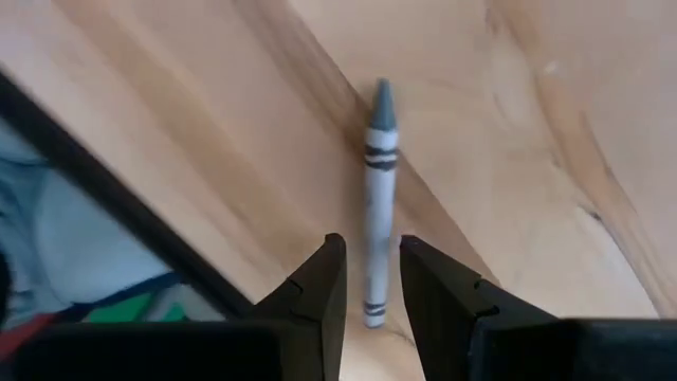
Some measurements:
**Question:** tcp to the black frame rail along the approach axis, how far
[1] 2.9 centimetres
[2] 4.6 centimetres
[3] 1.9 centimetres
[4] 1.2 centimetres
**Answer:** 1

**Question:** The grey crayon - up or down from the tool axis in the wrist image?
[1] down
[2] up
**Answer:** 2

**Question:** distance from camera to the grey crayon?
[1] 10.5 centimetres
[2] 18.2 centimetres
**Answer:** 1

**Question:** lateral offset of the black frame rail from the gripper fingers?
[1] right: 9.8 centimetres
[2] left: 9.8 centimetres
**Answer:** 2

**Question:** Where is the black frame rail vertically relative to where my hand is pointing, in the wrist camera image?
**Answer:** Up: 0.4 centimetres.

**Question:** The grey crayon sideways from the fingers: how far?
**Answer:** Left: 0.1 centimetres.

